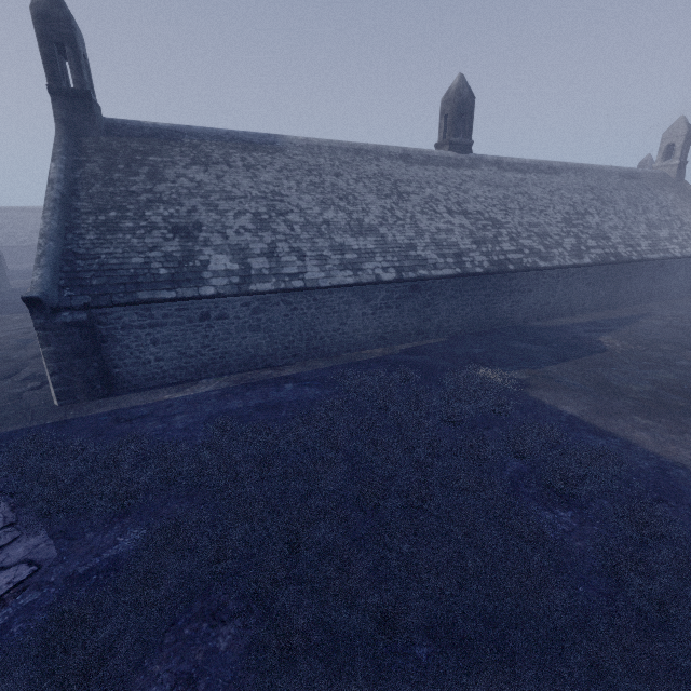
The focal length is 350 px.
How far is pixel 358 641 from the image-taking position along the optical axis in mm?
3938

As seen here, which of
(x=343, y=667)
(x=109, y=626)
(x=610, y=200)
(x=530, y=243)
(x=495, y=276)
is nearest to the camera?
(x=343, y=667)

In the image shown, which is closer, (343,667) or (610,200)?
(343,667)

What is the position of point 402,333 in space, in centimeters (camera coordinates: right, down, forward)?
(246, -54, 1498)

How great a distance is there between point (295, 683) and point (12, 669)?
124 inches

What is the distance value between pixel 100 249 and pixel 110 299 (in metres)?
1.98

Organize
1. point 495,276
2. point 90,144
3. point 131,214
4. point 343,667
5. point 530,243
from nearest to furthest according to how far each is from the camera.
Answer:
point 343,667, point 131,214, point 90,144, point 495,276, point 530,243

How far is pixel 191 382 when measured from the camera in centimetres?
1159

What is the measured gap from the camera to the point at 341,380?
36.1 ft

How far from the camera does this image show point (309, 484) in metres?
6.58

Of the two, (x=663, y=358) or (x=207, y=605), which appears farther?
(x=663, y=358)

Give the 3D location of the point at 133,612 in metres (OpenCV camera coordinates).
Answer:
(-2.72, 3.42, 4.43)

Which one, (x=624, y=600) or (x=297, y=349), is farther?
(x=297, y=349)

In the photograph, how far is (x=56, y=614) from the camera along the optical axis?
431 centimetres

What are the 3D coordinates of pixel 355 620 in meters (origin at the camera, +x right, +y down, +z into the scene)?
(0.13, 3.36, 4.22)

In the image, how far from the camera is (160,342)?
11.1 m

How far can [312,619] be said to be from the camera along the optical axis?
4.11 m

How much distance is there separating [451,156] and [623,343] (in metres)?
13.8

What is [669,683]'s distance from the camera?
3635 millimetres

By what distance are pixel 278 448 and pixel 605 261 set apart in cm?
2073

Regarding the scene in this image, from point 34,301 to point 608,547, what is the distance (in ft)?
44.1

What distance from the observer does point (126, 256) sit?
1101 centimetres

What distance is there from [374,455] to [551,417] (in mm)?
5247
